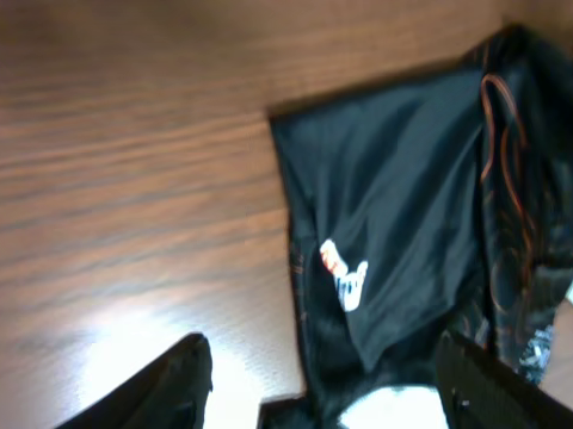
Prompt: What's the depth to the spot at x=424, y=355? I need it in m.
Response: 0.287

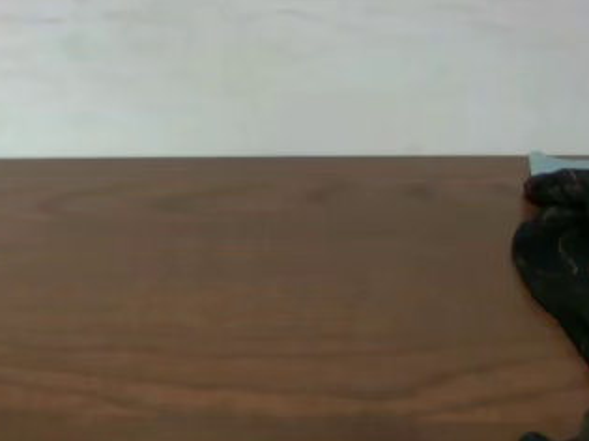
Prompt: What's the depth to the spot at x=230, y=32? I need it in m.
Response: 0.558

